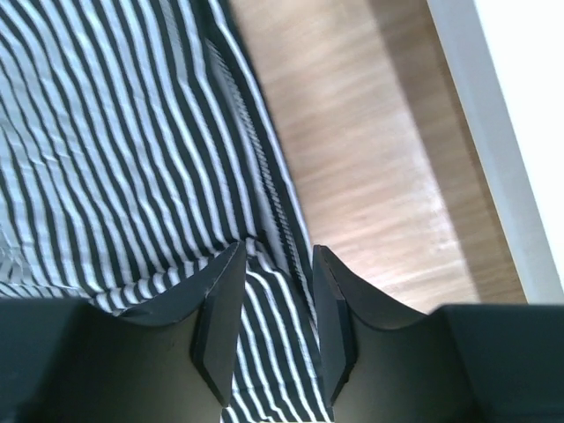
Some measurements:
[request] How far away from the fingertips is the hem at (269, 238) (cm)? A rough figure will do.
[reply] 4 cm
